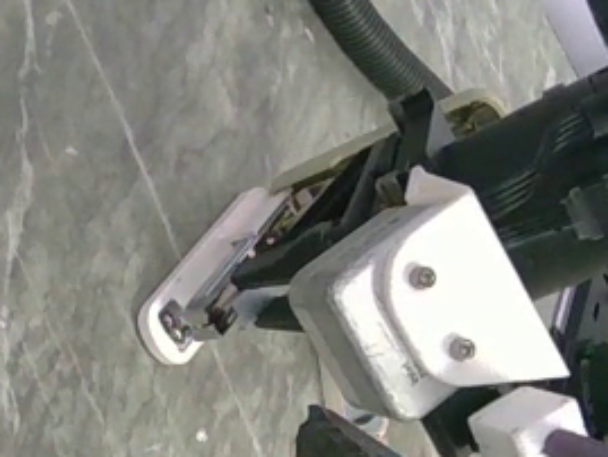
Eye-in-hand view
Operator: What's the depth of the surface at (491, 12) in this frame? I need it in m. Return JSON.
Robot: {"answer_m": 0.714}
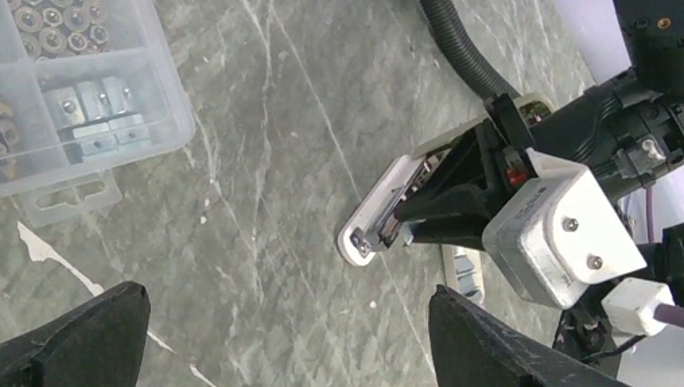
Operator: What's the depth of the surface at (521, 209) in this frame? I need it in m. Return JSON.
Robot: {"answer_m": 0.239}
